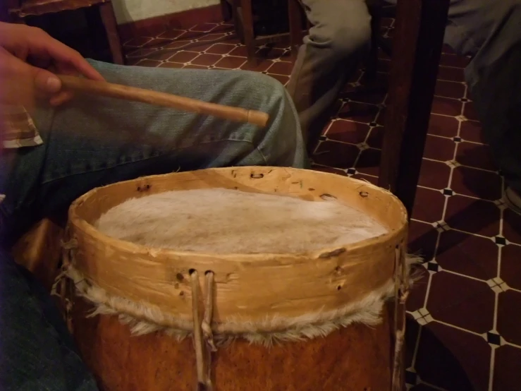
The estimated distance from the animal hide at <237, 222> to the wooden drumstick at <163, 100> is 17.1 centimetres.
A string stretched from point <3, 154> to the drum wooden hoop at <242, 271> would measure 35.1 centimetres.
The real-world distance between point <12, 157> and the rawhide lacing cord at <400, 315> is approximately 48.1 centimetres.
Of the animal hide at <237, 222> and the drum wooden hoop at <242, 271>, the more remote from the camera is the animal hide.
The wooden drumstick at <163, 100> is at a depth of 81.5 centimetres.
